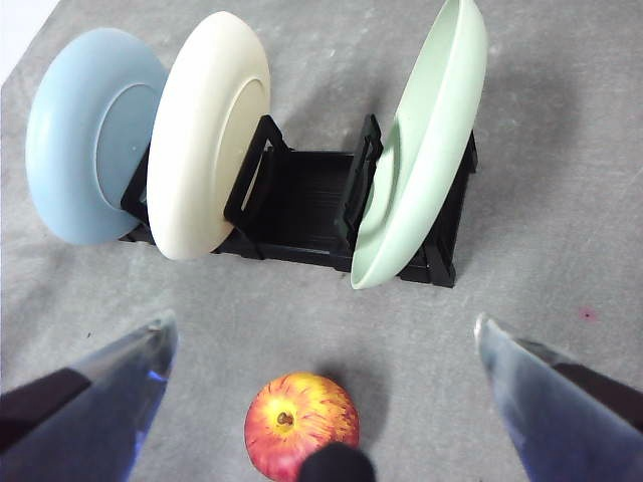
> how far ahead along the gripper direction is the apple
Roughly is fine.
Roughly 11cm
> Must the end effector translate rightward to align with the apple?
No
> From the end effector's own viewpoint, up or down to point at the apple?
Down
